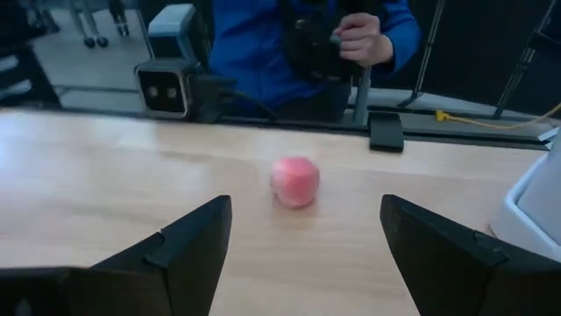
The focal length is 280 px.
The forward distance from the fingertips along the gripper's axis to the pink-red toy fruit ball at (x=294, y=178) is 5.4cm.
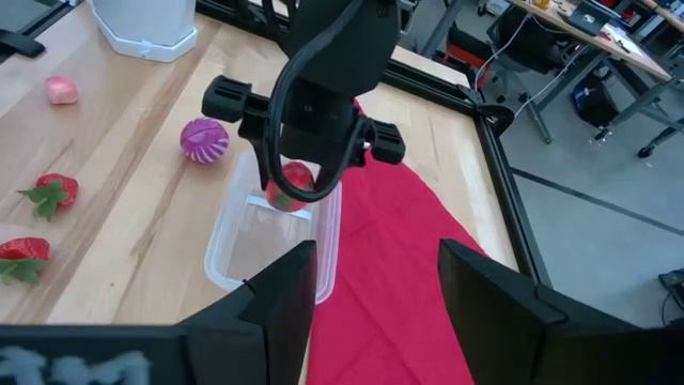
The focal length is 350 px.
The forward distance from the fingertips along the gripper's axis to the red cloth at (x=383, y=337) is 19.7cm.
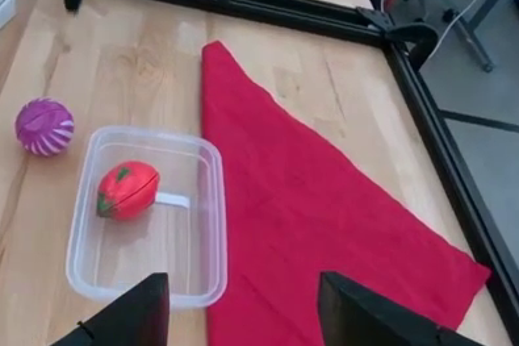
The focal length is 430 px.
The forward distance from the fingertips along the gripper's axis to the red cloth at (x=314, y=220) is 32.5cm.
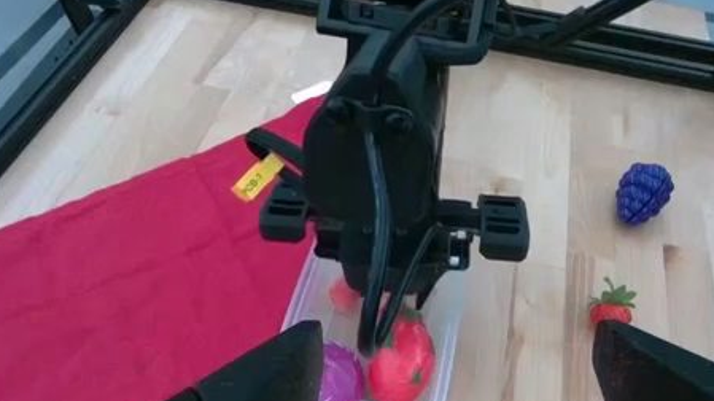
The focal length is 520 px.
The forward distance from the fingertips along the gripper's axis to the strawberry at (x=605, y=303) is 29.5cm.
